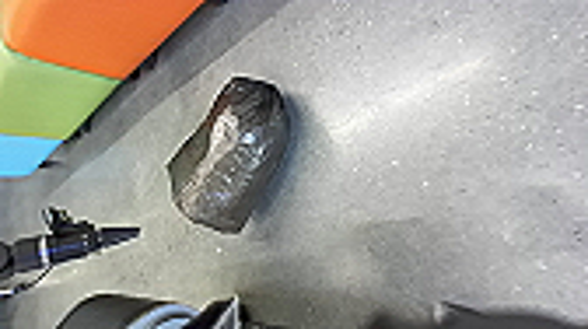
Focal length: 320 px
### Quick question, how long is the black trash bag @ x=222, y=166 (millimeters)?
347 millimeters

### The black trash bag @ x=222, y=166: how wide (millimeters)?
191 millimeters

### How far does the camera sit from the black trash bag @ x=222, y=166 (millimeters)?
676 millimeters

